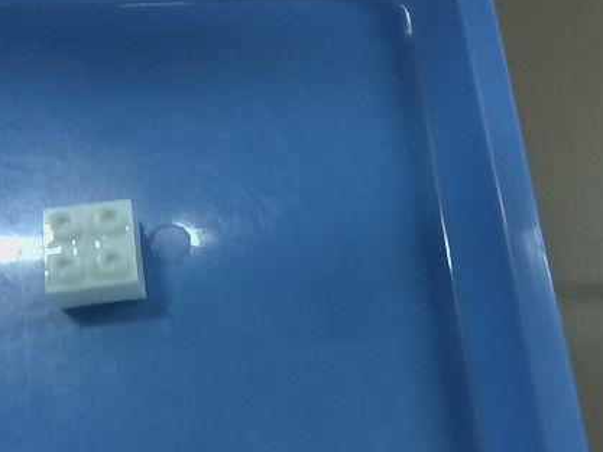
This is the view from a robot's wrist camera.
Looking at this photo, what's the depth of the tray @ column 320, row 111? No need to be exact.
29cm
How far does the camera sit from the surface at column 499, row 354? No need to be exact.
23cm
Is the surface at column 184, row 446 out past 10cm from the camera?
yes
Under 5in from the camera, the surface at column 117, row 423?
no
